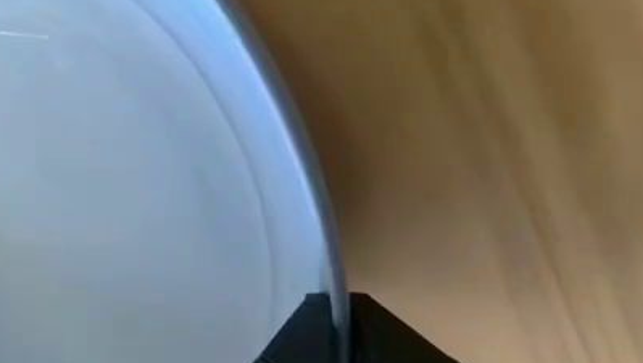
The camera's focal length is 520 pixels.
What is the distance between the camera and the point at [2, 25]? 12.8cm.
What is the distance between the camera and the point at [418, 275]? 11.7cm.
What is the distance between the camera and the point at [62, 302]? 15.0cm.
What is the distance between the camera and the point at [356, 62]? 11.0cm.
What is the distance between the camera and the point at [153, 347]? 14.2cm.
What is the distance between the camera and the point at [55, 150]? 13.6cm.
